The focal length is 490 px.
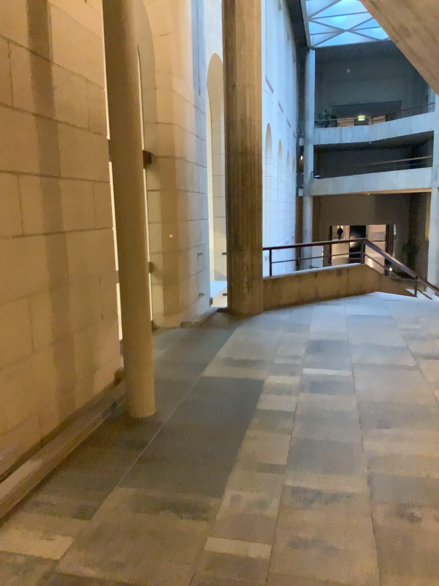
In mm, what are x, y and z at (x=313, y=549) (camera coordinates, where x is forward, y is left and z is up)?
(2162, -419, -1163)

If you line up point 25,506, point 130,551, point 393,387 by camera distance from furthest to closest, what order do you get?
1. point 393,387
2. point 25,506
3. point 130,551

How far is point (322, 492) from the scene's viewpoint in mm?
2584

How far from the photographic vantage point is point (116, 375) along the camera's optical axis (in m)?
4.31

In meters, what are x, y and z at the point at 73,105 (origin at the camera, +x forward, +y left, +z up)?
(3.69, 1.10, 1.37)

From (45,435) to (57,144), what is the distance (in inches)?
79.0

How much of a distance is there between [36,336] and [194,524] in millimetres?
1603

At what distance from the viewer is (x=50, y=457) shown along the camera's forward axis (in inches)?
113

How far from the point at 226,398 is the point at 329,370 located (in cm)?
111

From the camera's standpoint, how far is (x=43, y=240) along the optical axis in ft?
10.6

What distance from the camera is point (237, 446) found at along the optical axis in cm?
311

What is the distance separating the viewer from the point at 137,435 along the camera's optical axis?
330 cm

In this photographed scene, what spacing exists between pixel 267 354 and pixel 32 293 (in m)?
2.59

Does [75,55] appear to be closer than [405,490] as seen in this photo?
No

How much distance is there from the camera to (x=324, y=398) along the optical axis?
384 centimetres

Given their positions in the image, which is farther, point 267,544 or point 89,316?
point 89,316

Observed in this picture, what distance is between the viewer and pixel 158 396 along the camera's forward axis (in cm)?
395

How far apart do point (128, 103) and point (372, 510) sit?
9.32 feet

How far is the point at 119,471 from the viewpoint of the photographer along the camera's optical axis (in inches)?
111

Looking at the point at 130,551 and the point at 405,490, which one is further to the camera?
the point at 405,490

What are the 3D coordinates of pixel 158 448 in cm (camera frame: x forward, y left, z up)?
(310, 39, -103)

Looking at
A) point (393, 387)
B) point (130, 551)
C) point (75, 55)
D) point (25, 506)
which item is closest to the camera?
point (130, 551)

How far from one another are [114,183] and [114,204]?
14 centimetres
